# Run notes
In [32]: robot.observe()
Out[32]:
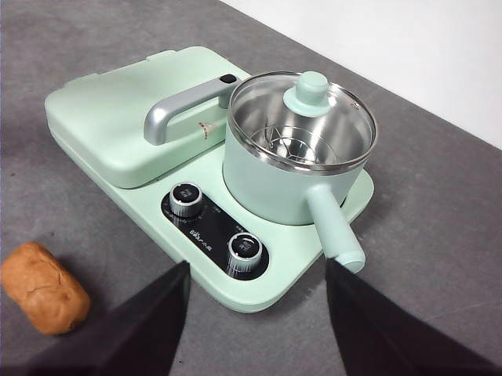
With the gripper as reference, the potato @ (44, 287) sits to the left.
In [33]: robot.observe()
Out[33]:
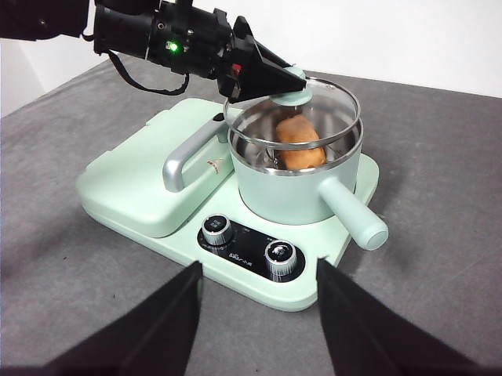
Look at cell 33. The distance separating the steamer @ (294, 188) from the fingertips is 25.0 centimetres.
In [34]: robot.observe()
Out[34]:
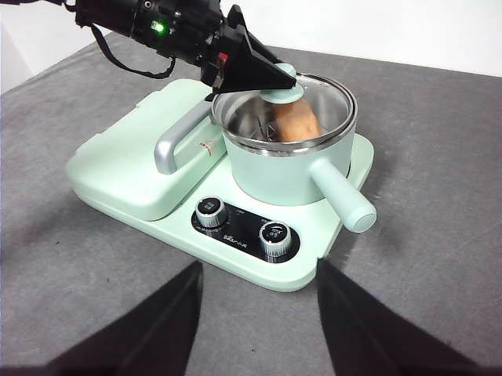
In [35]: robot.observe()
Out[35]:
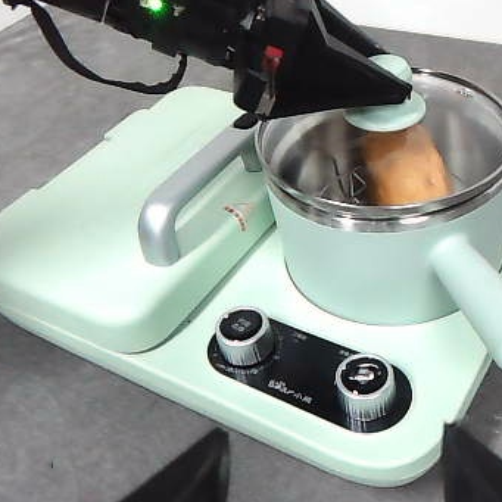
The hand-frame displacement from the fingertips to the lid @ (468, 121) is 8.6 centimetres right, 2.0 centimetres up and 32.1 centimetres forward.
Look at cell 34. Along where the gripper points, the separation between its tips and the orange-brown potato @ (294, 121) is 29.1 centimetres.
